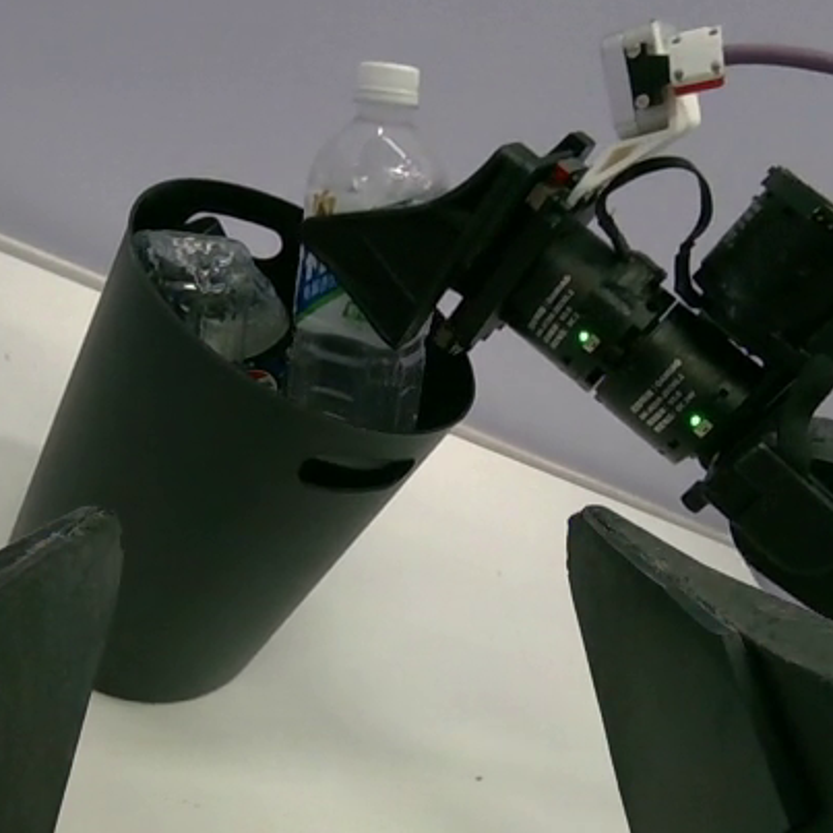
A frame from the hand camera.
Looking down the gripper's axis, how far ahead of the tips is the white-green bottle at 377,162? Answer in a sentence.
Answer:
To be level with the white-green bottle at 377,162, the gripper must still advance 24.2 centimetres.
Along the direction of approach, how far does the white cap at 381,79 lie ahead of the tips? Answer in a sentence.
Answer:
Looking down the gripper's axis, the fingertips are behind the white cap at 381,79 by 26.9 centimetres.
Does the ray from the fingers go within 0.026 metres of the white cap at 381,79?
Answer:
No
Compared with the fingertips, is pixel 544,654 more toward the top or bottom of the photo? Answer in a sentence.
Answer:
Pixel 544,654 is closer to the bottom edge than the fingertips.
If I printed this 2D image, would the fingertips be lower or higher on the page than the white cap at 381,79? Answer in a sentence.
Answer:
In the 2D image, the fingertips appear lower than the white cap at 381,79.
